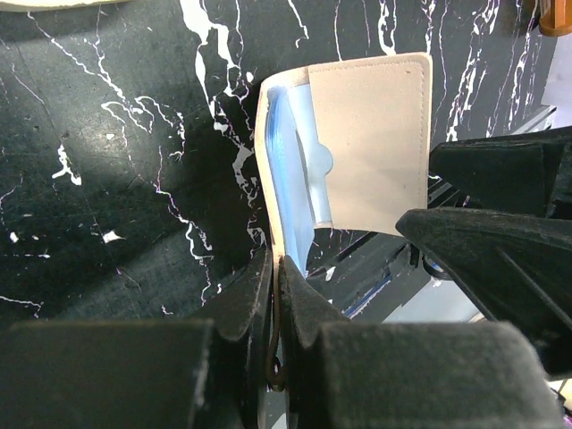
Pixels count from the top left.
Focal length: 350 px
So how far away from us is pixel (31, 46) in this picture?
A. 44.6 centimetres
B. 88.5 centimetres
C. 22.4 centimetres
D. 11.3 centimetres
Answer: D. 11.3 centimetres
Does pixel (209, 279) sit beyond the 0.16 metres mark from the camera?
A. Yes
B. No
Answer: A. Yes
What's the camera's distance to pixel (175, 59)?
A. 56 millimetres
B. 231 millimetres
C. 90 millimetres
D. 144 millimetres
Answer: D. 144 millimetres
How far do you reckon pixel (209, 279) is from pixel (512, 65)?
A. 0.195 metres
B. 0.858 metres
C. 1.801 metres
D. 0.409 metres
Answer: D. 0.409 metres
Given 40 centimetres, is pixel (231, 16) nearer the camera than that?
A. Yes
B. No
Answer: A. Yes
